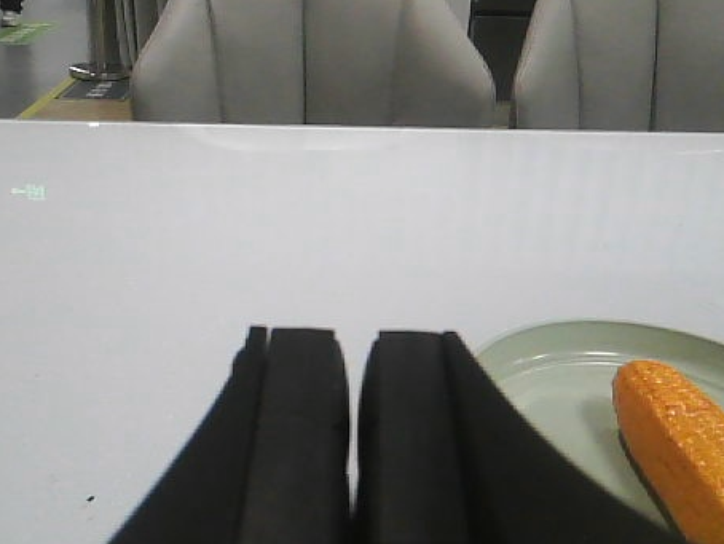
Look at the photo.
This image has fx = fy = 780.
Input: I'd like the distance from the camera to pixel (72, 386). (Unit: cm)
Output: 42.7 centimeters.
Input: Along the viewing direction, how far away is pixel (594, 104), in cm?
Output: 114.4 centimeters.
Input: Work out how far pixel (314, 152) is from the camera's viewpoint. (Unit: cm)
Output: 78.2 centimeters.
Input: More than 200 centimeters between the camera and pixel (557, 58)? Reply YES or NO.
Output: NO.
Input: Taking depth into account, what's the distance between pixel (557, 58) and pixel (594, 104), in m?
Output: 0.104 meters.
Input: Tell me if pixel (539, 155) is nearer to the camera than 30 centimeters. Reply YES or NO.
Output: NO.
